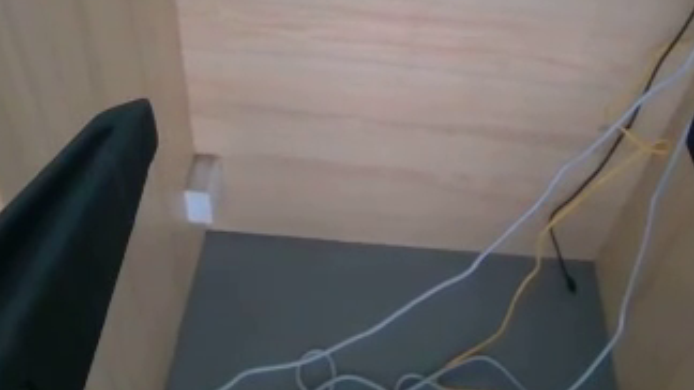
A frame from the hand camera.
Looking through the camera, the spot at column 144, row 384 is about 104.8 cm away.
In camera coordinates, the spot at column 318, row 307 has a depth of 129.3 cm.
The spot at column 144, row 384 and the spot at column 433, row 331 sit about 49.6 cm from each other.
From the viewpoint of this photo, the spot at column 592, row 166 is 117.4 cm away.
